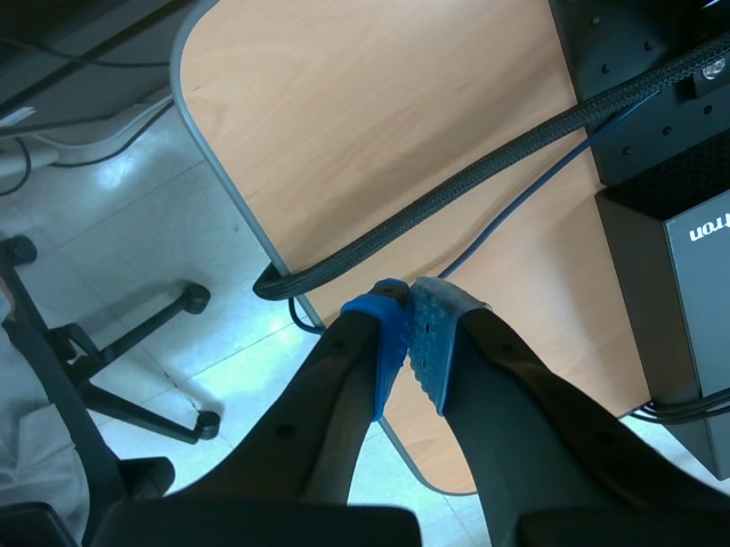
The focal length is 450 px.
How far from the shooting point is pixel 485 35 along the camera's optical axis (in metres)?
0.285

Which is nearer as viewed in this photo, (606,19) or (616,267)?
(606,19)

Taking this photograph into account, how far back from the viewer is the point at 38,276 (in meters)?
1.061

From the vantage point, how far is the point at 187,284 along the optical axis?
110.5 cm

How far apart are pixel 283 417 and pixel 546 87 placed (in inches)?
12.11

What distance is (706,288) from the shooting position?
28.5cm

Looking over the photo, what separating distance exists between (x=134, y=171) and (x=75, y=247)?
24.1cm

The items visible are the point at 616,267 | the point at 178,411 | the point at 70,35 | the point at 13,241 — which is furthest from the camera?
the point at 178,411

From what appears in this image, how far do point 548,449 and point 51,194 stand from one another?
1.204 meters

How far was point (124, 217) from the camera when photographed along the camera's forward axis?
1.030 m

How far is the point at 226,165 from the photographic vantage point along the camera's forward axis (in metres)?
0.302

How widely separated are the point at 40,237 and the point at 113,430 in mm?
565

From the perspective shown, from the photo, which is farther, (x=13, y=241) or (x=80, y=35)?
(x=13, y=241)

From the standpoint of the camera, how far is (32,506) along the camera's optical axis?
0.509m

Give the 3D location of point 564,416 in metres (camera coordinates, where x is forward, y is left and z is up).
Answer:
(0.069, -0.030, -0.021)

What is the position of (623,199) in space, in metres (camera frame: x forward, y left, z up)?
(0.306, -0.175, 0.057)

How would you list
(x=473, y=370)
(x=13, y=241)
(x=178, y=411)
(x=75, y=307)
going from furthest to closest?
(x=178, y=411) → (x=75, y=307) → (x=13, y=241) → (x=473, y=370)

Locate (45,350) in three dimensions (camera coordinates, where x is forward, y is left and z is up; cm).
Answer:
(64.4, 47.0, -9.9)

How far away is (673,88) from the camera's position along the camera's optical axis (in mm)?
301

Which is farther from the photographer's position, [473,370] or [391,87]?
[391,87]

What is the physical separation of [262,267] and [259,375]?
31.8 centimetres

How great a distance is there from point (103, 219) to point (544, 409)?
3.820ft

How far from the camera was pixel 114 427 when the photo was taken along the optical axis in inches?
48.93
